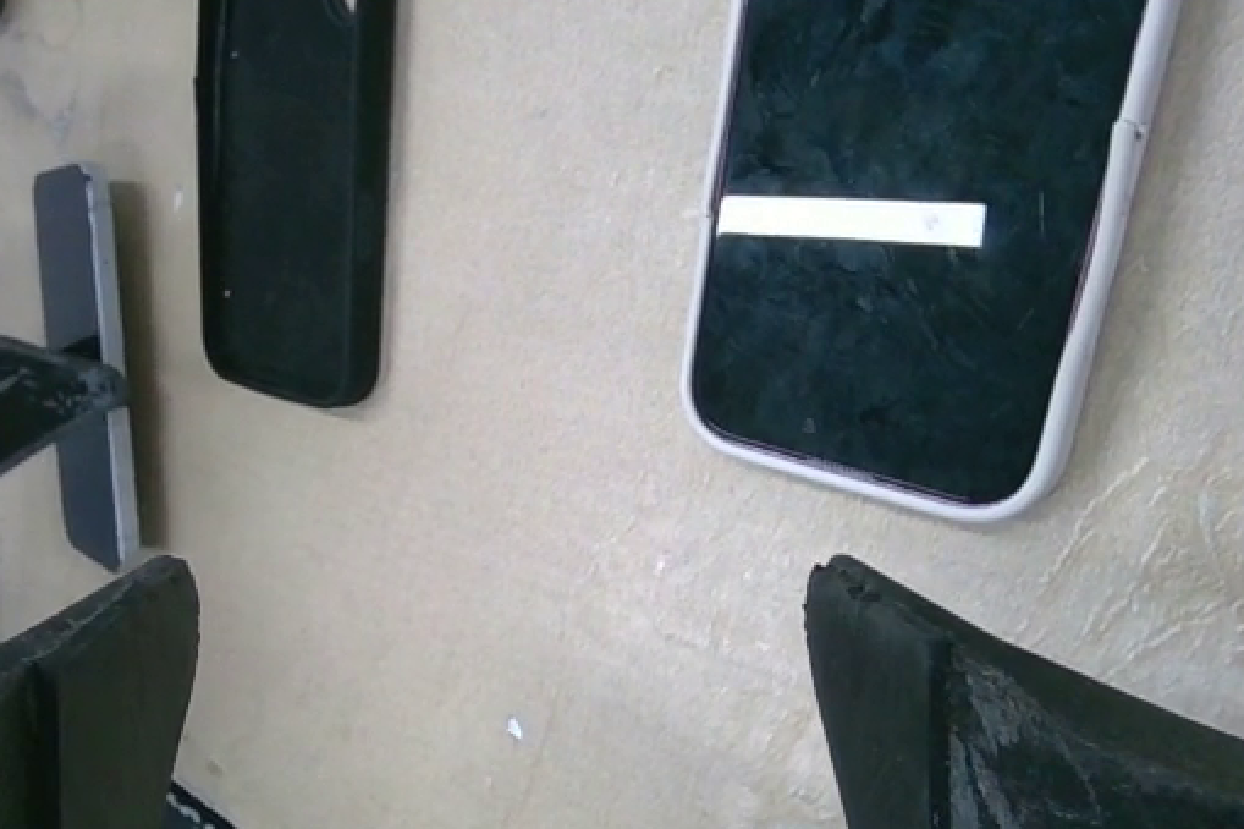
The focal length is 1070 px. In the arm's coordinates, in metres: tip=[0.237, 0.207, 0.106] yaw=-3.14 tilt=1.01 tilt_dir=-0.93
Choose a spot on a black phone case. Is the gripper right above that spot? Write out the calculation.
Black phone case: at (296, 50)
Spot straight below the gripper: (824, 495)
Offset right in the image ≈ -0.162 m
Offset up in the image ≈ 0.112 m
Image right, in the arm's axes = (cos(yaw), sin(yaw)) = (cos(-3.14), sin(-3.14)) = (-1.000, -0.002)
Image up, in the arm's axes = (-sin(yaw), cos(yaw)) = (0.002, -1.000)
Move = offset right × image right + offset up × image up = -0.162 × (-1.000, -0.002) + 0.112 × (0.002, -1.000) = (0.162, -0.112) m
Goal = tip + move = (0.237, 0.207) + (0.162, -0.112) = (0.399, 0.095) m
Distance to move = √(0.162² + (-0.112)²) = 0.197 m
Lined up (within 0.02 m)? 0.197 ≥ 0.02, so no
